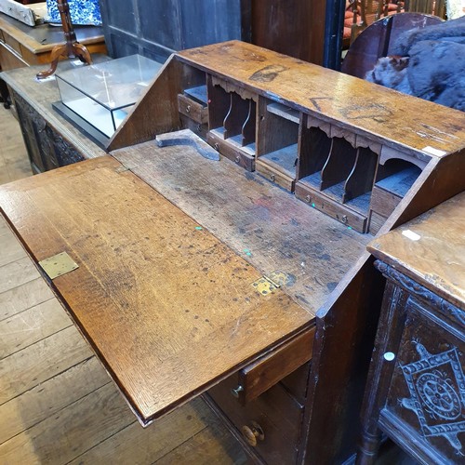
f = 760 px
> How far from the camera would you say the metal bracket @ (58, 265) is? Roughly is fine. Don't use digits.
one hundred seventy-six centimetres
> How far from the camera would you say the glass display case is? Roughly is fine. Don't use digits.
two hundred ninety-nine centimetres
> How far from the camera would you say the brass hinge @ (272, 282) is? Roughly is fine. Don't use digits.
one hundred seventy centimetres
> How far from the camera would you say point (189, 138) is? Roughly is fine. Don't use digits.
two hundred thirty-three centimetres
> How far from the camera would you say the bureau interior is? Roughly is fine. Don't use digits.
one hundred ninety-five centimetres
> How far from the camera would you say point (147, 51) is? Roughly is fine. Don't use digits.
three hundred thirty-seven centimetres
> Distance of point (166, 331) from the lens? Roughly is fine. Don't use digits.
one hundred fifty-eight centimetres
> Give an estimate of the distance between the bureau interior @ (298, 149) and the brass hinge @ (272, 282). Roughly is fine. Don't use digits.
forty-two centimetres
